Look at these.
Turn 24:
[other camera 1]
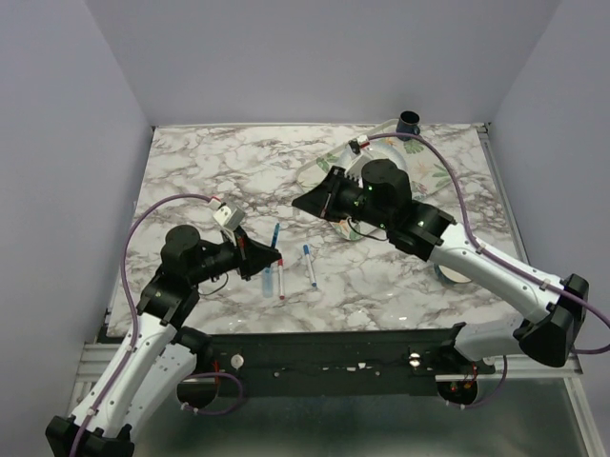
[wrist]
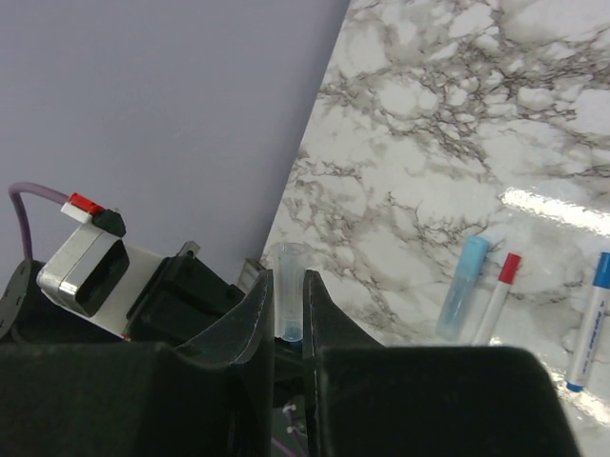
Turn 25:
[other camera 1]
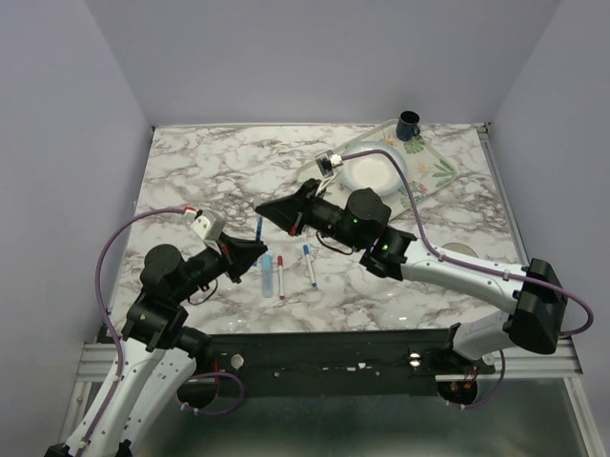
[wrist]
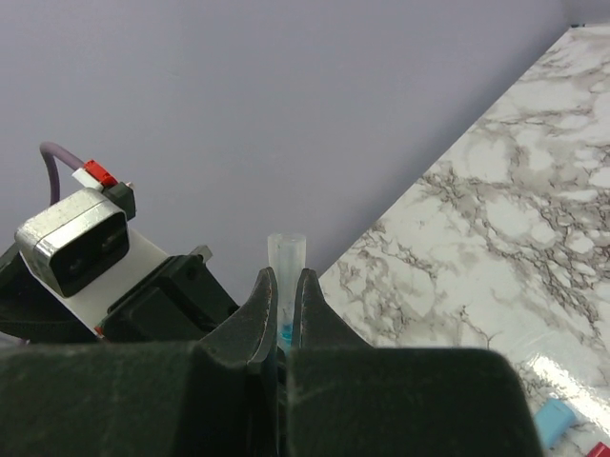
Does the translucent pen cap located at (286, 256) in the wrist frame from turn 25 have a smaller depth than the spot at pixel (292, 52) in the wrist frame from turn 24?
yes

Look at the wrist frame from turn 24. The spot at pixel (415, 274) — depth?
about 0.465 meters

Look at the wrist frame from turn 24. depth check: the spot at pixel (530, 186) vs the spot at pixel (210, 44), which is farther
the spot at pixel (210, 44)

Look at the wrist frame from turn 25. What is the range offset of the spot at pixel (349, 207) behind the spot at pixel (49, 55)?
about 0.238 meters

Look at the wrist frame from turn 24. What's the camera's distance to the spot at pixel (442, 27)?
about 0.492 meters

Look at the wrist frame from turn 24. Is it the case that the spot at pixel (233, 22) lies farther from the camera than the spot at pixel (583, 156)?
yes

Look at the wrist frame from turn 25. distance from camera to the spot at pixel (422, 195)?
about 0.632 meters

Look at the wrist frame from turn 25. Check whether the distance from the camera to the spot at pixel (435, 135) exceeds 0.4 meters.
yes

